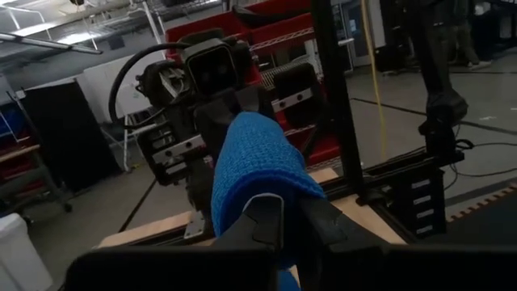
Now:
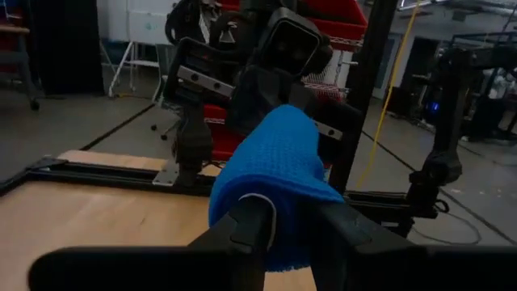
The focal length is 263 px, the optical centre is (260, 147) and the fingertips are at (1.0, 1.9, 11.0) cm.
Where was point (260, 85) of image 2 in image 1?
[212, 116]
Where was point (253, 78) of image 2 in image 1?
[205, 117]
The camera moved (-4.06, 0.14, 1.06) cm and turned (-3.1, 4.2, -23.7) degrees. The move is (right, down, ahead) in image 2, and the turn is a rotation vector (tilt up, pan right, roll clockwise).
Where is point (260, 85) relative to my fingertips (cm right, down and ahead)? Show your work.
Match in image 1: (212, 116)
Lens distortion: small
Corrected for the turn = (212, 116) rotated by (3.1, -4.2, 23.7) degrees = (212, 80)
Parallax in x = 212 - 260 = -48 px
Pixels from centre = 212 - 260 = -48 px
Depth = (focal length * move right - pixels from centre * move ahead) / parallax = (263 * (-4.06) - (-48) * 1.06) / (-48) = (-1067.78 - (-50.88)) / (-48) = -1016.9 / (-48) = 21.2 cm
Right of the camera = (x - centre x) * depth / focal length = (260 - 260) * 21.2 / 263 = 0.0 cm
Down from the camera = (y - centre y) * depth / focal length = (85 - 147) * 21.2 / 263 = -5.0 cm
Offset = (right, down, depth) - fingertips = (0.0, -5.0, 21.2) - (1.0, 1.9, 11.0) = (-1.0, -6.9, 10.2) cm
Between the fingers? no
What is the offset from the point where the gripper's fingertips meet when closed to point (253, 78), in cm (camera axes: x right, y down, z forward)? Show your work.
Match in image 1: (205, 117)
Lens distortion: small
Corrected for the turn = (205, 117) rotated by (3.1, -4.2, 23.7) degrees = (205, 78)
Parallax in x = 205 - 253 = -48 px
Pixels from centre = 205 - 260 = -55 px
Depth = (focal length * move right - pixels from centre * move ahead) / parallax = (263 * (-4.06) - (-55) * 1.06) / (-48) = (-1067.78 - (-58.3)) / (-48) = -1009.48 / (-48) = 21.0 cm
Right of the camera = (x - centre x) * depth / focal length = (253 - 260) * 21.0 / 263 = -0.6 cm
Down from the camera = (y - centre y) * depth / focal length = (78 - 147) * 21.0 / 263 = -5.5 cm
Offset = (right, down, depth) - fingertips = (-0.6, -5.5, 21.0) - (1.0, 1.9, 11.0) = (-1.6, -7.4, 10.0) cm
Between the fingers? no
